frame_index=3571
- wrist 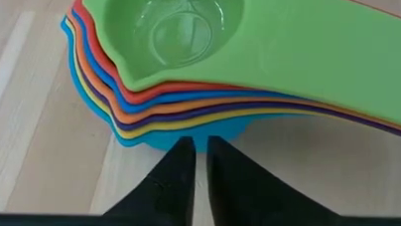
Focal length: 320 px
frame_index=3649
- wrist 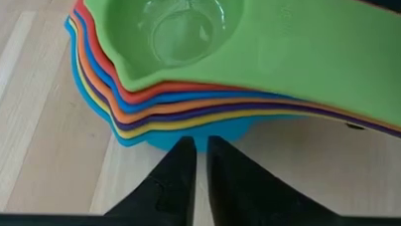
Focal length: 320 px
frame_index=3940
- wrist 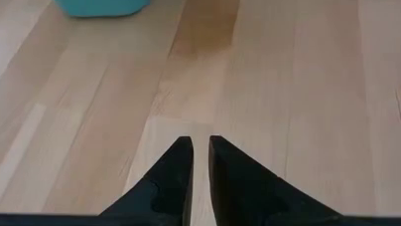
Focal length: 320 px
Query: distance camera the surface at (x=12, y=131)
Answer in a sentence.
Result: As far as I can tell, the surface at (x=12, y=131) is 8.9 in from the camera.
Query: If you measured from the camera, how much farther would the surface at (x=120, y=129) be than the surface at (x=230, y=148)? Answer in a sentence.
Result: The depth gap between the surface at (x=230, y=148) and the farther surface at (x=120, y=129) is 4.9 in.
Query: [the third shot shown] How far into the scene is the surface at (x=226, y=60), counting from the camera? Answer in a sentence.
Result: The surface at (x=226, y=60) lies at roughly 9.6 in from the camera.
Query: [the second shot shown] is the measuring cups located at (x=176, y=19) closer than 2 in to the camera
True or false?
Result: False
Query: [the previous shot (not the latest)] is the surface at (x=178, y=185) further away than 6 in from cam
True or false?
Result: False
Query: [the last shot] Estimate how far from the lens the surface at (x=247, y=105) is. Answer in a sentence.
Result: Seen from the camera, the surface at (x=247, y=105) lies at a depth of 8.8 in.
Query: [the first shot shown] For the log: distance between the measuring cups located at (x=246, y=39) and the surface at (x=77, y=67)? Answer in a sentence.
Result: The distance from the measuring cups located at (x=246, y=39) to the surface at (x=77, y=67) is 2.7 in.
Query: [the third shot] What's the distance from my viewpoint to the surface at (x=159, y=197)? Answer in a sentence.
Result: From the lens, the surface at (x=159, y=197) is about 2.6 in away.
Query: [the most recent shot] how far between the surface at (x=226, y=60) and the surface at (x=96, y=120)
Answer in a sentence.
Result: The surface at (x=96, y=120) lies at a distance from the surface at (x=226, y=60) of about 4.2 in.
